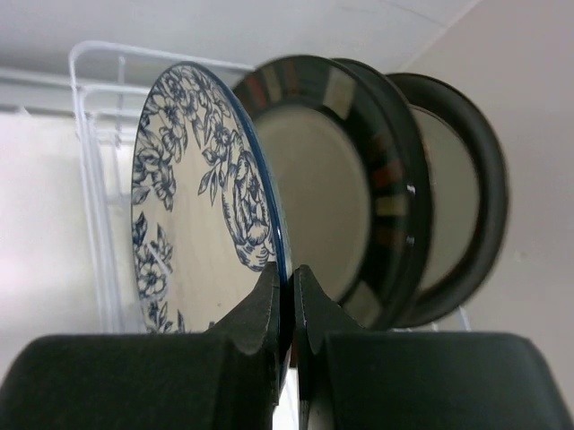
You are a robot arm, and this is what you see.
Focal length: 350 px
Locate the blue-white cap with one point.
I don't see any blue-white cap in this image.
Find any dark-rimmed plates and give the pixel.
column 345, row 193
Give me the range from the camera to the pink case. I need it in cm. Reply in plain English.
No pink case in view, so I can't say.
